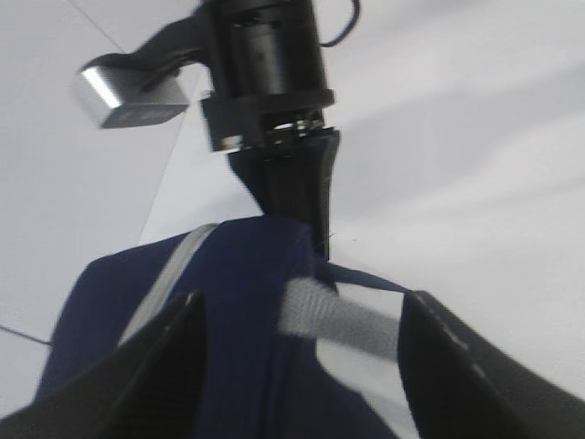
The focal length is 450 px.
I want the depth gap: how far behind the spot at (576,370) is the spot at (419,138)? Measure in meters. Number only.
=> 0.167
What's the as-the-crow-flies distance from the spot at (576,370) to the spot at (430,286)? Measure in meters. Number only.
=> 0.101
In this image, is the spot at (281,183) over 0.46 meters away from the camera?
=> No.
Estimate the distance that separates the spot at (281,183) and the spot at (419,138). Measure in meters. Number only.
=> 0.220
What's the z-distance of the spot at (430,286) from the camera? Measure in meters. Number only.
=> 0.328
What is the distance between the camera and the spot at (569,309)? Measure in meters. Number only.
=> 0.273
